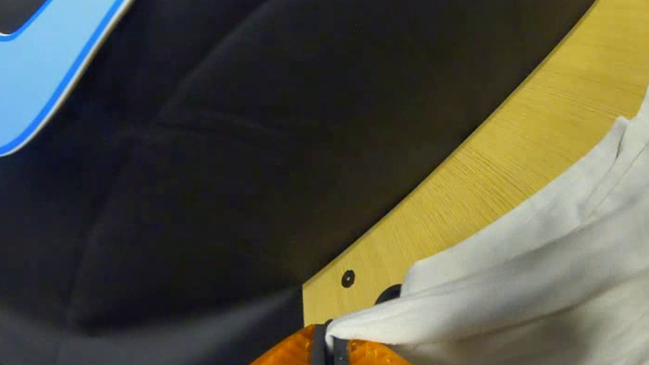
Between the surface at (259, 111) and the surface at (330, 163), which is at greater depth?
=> surface at (330, 163)
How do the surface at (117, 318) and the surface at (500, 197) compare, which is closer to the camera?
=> surface at (500, 197)
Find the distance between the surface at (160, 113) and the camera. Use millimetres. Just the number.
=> 181
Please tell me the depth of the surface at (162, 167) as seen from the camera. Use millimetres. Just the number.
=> 207
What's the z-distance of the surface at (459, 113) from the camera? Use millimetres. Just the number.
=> 268
